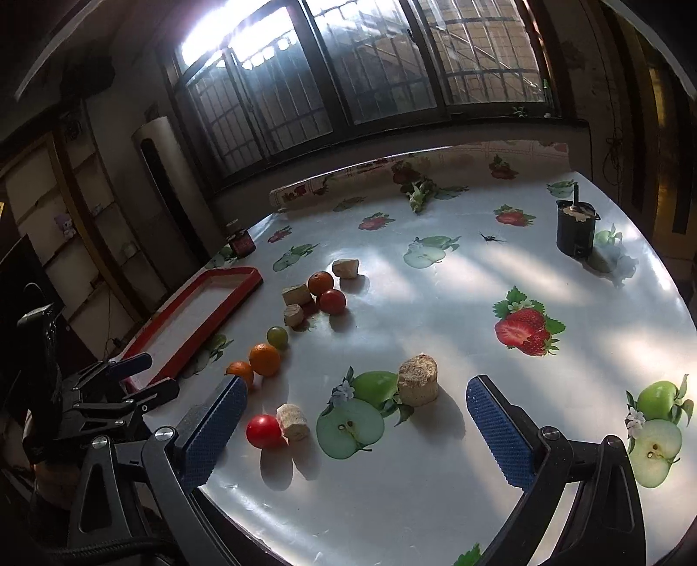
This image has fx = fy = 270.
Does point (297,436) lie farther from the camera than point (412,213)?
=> No.
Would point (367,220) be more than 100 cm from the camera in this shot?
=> No.
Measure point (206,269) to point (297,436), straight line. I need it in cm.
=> 56.4 cm.
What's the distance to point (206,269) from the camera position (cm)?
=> 61.5 cm.
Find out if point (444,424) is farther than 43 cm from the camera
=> No.
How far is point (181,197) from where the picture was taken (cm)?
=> 168.2 cm.
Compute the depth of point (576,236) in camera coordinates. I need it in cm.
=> 25.0 cm.
